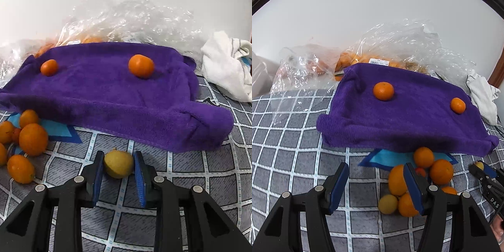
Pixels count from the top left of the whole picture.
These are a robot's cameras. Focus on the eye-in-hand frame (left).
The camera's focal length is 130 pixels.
Q1. Now determine: the purple towel located at column 107, row 96 or the yellow fruit located at column 119, row 163, which is farther from the camera? Answer in a sentence.
A1. Looking at the purple towel located at column 107, row 96 and the yellow fruit located at column 119, row 163, the one further back is the purple towel.

Q2. To grasp the yellow fruit located at column 119, row 163, what opening width is needed, in inches? Answer in a sentence.
A2. To fit around the yellow fruit located at column 119, row 163, the fingers should spread 1.0 inches.

